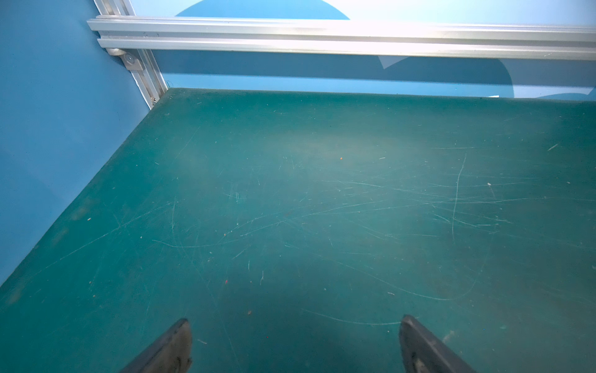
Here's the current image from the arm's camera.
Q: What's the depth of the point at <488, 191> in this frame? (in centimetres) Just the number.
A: 21.6
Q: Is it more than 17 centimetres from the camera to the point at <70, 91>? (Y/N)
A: Y
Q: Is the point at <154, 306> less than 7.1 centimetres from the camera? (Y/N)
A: N
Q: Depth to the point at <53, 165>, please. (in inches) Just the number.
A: 9.2
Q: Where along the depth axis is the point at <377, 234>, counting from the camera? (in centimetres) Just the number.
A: 18.8
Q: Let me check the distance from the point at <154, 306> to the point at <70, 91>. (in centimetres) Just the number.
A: 28.0
